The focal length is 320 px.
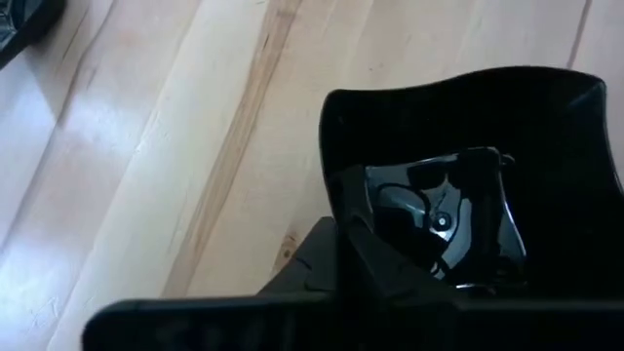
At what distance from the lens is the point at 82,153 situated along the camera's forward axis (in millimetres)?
159

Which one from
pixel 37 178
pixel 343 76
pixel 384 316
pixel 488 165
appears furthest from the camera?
pixel 37 178

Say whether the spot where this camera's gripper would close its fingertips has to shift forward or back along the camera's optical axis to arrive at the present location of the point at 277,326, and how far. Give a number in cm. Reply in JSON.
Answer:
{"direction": "back", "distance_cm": 7.3}

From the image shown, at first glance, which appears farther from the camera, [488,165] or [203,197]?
[203,197]

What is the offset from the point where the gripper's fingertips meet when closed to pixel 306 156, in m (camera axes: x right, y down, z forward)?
(-0.014, -0.029, 0.028)

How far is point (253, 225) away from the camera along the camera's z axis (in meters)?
0.136

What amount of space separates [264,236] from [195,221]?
3.3cm

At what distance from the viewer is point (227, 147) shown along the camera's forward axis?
0.145m

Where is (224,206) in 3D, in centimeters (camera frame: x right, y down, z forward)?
(-4.0, 1.2, 14.0)

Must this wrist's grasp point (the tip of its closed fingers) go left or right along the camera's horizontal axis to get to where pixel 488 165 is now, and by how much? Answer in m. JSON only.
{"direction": "right", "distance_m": 0.057}

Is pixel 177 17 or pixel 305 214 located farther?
pixel 177 17

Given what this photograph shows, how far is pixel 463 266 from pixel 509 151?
46 mm

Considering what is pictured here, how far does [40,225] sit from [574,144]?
0.232 metres

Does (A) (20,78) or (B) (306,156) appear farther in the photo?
(A) (20,78)

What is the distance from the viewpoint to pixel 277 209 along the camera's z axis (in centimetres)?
13.6

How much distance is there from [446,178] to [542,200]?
0.033 metres

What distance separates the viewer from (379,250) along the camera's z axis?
81 mm

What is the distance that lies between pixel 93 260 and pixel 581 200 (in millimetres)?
200

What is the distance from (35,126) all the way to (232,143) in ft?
0.379

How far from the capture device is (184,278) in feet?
0.452

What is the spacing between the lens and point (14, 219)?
0.160 meters

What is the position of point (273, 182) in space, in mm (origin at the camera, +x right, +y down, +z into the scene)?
(-18, 2, 138)

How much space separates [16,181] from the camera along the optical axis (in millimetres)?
164

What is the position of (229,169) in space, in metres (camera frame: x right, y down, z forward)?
(-0.039, -0.004, 0.143)

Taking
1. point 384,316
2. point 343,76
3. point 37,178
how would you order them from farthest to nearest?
point 37,178, point 343,76, point 384,316

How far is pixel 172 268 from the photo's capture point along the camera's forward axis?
139mm

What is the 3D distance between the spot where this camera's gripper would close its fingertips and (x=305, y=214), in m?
0.028
